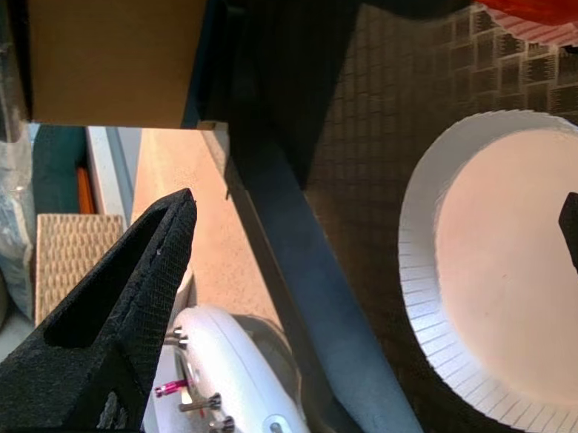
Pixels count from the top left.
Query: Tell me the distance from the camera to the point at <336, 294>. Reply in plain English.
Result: It's roughly 259 millimeters from the lens.
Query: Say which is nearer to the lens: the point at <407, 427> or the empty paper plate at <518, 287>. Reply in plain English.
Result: The empty paper plate at <518, 287>, I think.
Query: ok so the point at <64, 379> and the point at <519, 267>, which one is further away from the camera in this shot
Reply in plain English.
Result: Probably the point at <519, 267>.
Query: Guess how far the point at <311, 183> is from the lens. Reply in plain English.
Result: About 286 millimeters from the camera.
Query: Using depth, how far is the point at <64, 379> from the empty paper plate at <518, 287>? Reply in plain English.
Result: They're about 140 millimeters apart.
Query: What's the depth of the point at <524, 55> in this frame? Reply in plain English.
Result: Estimated at 153 millimeters.
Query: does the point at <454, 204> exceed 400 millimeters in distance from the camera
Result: No
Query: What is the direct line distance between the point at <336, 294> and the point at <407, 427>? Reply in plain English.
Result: roughly 76 millimeters
